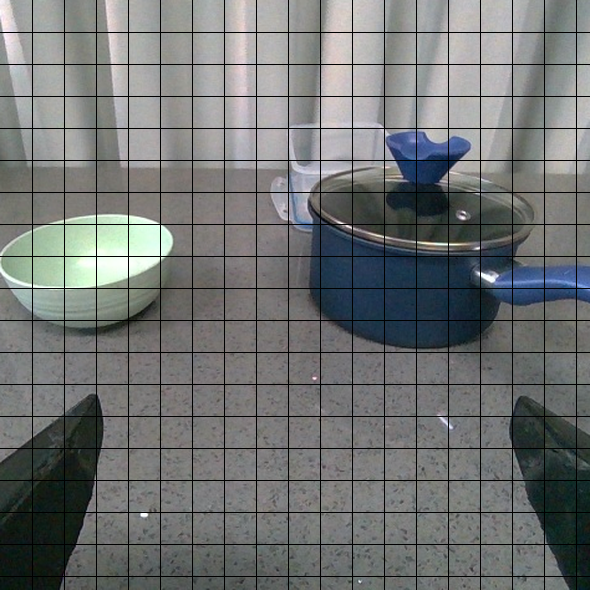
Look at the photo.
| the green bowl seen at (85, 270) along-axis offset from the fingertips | 323 mm |
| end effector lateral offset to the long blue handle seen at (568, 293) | Right 170 mm |
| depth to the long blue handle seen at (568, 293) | 282 mm |
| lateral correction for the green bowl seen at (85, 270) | Left 164 mm |
